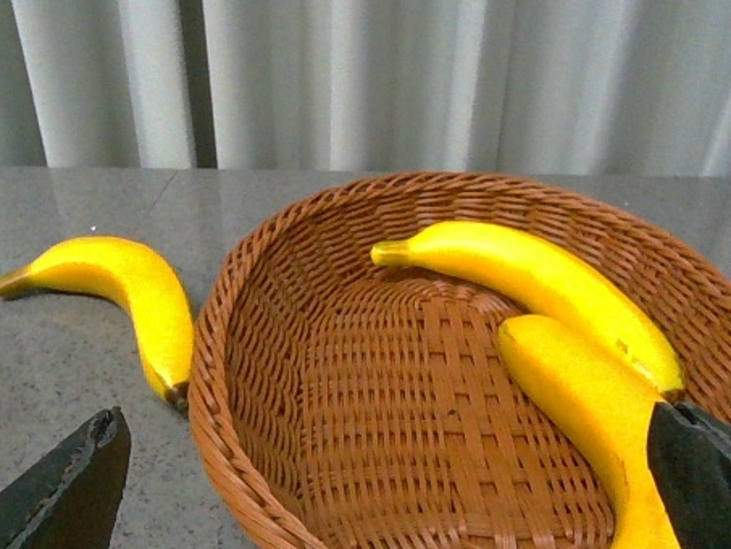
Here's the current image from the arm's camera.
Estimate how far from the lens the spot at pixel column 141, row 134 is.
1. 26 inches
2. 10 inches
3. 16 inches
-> 1.
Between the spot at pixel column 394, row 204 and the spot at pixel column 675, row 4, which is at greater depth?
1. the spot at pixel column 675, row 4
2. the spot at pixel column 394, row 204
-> 1.
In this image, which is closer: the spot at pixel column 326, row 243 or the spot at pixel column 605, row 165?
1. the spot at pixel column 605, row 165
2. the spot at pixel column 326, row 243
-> 2.
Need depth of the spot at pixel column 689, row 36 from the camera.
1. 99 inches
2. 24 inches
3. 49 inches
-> 2.
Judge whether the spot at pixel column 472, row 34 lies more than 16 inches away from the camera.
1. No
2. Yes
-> 2.
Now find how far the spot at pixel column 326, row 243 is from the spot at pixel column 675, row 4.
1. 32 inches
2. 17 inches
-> 2.
